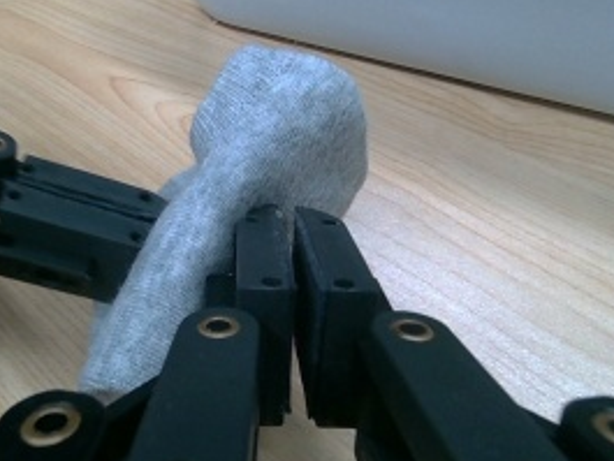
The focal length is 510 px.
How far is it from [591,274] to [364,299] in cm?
8.9

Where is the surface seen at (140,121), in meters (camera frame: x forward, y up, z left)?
(0.188, 0.042, 0.065)

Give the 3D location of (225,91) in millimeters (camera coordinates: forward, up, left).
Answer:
(91, 25, 15)

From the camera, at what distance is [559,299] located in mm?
133

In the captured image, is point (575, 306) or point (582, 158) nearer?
point (575, 306)

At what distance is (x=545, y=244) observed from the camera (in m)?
0.143

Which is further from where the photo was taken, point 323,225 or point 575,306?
point 575,306

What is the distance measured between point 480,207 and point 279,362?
0.319 feet

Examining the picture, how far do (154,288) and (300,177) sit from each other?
3.3 cm

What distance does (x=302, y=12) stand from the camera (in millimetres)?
190

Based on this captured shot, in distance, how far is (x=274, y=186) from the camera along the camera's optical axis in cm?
9.0

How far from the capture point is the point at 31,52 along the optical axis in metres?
0.225

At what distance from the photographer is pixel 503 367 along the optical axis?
12.4 cm

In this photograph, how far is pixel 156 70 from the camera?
206 millimetres

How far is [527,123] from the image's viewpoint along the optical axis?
6.62 inches

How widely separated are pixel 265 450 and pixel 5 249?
0.244 feet

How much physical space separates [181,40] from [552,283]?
0.171 metres

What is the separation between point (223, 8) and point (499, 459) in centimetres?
20.4

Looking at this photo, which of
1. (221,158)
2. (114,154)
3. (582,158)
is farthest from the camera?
(114,154)

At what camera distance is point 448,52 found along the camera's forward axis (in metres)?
0.173

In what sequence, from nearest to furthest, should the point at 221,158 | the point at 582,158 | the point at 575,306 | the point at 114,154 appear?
the point at 221,158 < the point at 575,306 < the point at 582,158 < the point at 114,154

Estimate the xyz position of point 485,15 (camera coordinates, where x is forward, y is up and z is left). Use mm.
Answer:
(157, 64, -52)

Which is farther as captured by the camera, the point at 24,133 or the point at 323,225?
the point at 24,133
